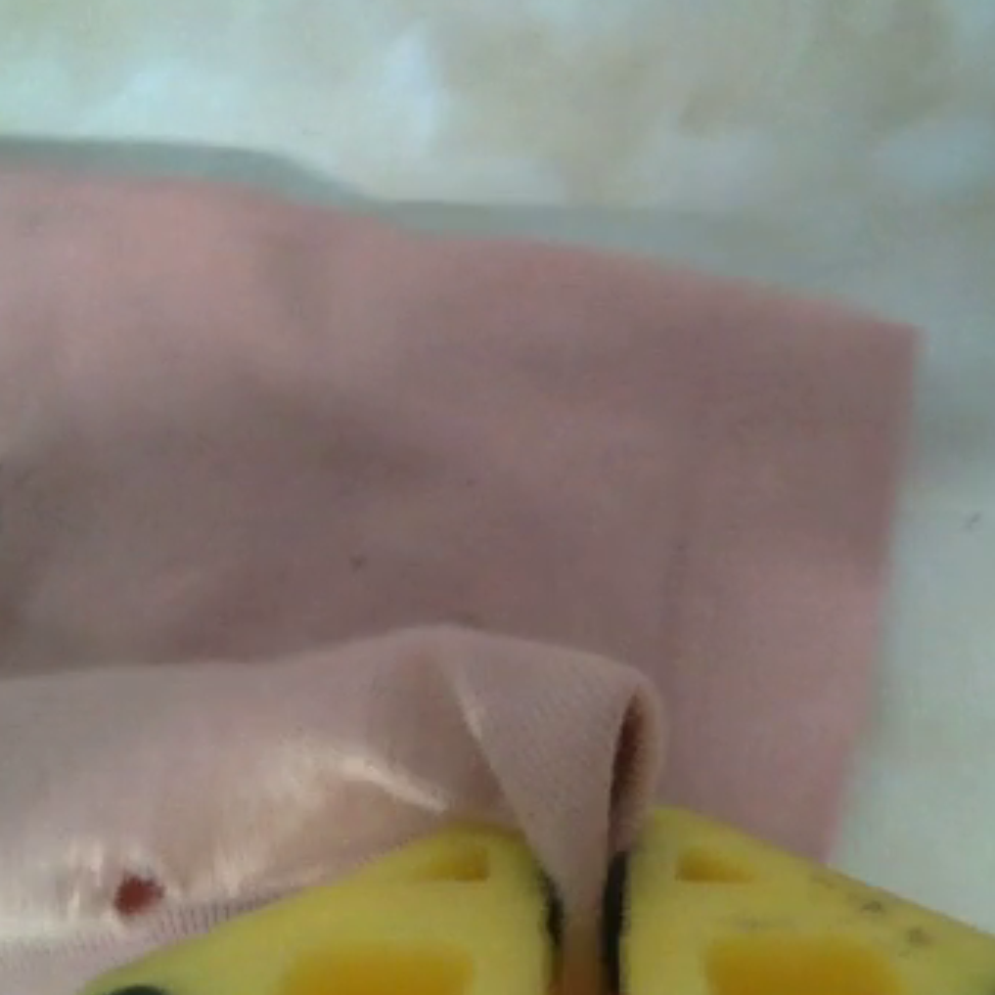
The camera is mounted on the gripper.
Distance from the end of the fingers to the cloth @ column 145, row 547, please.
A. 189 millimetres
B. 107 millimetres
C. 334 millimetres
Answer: B
